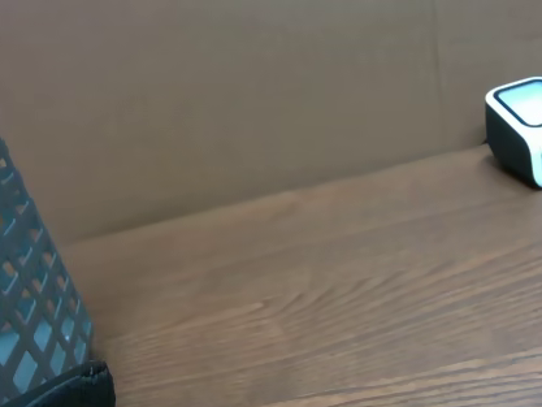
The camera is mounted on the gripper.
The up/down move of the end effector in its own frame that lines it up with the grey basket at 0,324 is 7.6 cm down.
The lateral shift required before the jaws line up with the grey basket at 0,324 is 18.2 cm left.
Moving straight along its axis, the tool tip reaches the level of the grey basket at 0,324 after 11.7 cm.
